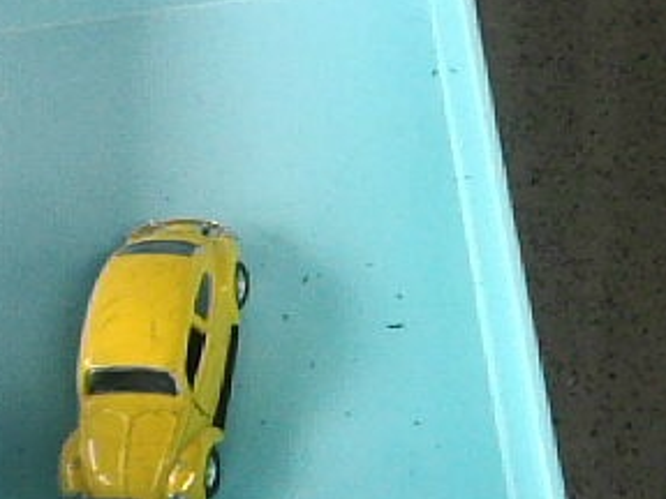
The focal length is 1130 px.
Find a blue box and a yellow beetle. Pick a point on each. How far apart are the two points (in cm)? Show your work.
Blue box: pixel (63, 19), depth: about 46.6 cm
Yellow beetle: pixel (160, 340), depth: about 35.5 cm
Offset across the image: about 14.4 cm
Depth offset = 46.6 - 35.5 = 11.1 cm
Distance = sqrt(offset across the image^2 + depth offset^2) = sqrt(14.4^2 + 11.1^2) = 18.2 cm
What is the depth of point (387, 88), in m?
0.450
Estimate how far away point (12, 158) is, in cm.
44.0
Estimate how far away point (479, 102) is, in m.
0.323
